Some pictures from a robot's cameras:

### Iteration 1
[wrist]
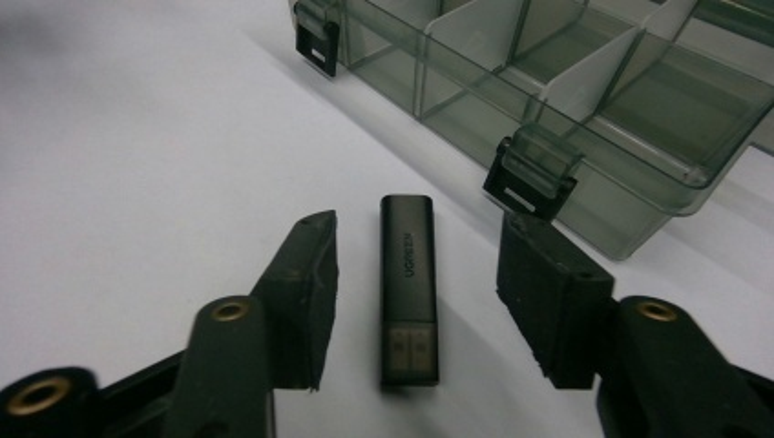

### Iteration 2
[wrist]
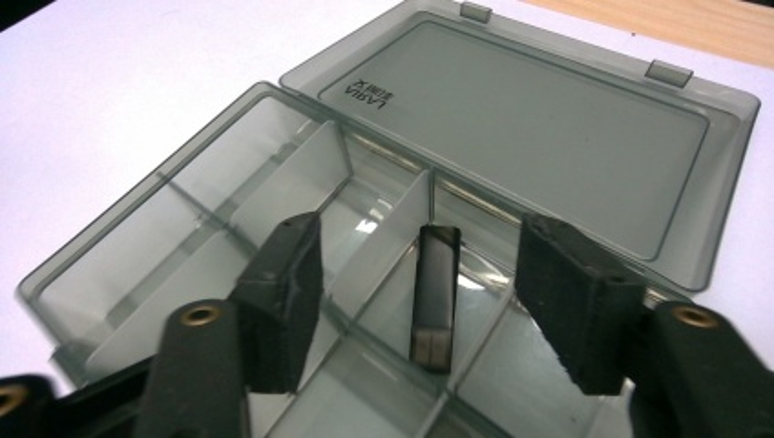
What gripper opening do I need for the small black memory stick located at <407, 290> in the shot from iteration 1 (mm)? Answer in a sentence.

I'd put it at 16 mm.

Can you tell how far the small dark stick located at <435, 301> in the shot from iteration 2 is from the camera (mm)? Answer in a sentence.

I'd estimate 156 mm.

